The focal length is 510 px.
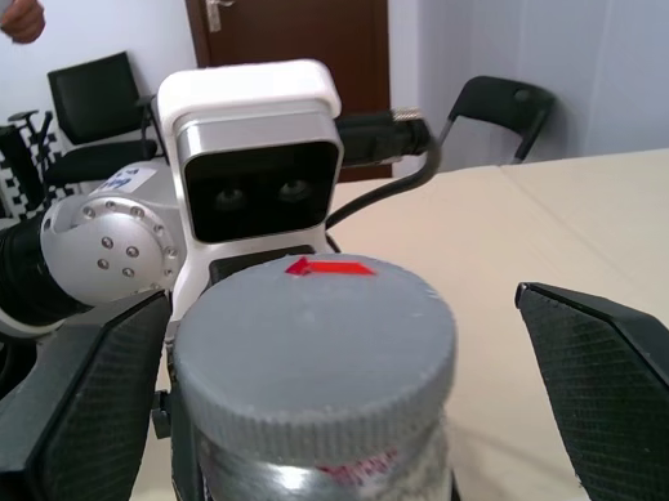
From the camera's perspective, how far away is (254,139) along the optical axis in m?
0.121

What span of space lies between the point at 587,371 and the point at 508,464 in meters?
0.211

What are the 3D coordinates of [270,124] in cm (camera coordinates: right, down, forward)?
(-1.6, -3.1, 12.5)

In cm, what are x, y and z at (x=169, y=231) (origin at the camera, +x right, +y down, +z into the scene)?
(-7.2, -0.9, 21.9)

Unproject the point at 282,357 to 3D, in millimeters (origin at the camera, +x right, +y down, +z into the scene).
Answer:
(-8, 16, 76)

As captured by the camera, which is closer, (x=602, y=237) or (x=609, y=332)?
(x=609, y=332)

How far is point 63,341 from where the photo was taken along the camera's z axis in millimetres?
70

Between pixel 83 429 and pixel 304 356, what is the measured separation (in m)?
0.031

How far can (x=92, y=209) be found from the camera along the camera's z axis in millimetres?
219

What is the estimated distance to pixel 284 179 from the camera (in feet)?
0.440

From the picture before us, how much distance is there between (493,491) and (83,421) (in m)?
0.239

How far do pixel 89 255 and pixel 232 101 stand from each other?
0.438ft

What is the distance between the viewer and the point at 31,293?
0.765 feet

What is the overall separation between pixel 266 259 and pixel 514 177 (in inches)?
21.14

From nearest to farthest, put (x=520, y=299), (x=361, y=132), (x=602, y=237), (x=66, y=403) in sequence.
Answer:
(x=66, y=403) < (x=520, y=299) < (x=361, y=132) < (x=602, y=237)

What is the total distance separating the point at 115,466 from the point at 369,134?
0.351ft

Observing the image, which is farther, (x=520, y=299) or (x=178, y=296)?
(x=178, y=296)

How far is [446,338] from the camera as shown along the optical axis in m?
0.078

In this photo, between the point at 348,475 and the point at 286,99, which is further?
the point at 286,99

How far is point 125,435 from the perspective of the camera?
7.4 cm

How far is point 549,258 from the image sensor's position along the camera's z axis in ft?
1.489

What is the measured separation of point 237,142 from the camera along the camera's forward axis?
0.395ft

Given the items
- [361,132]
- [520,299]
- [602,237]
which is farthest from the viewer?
[602,237]
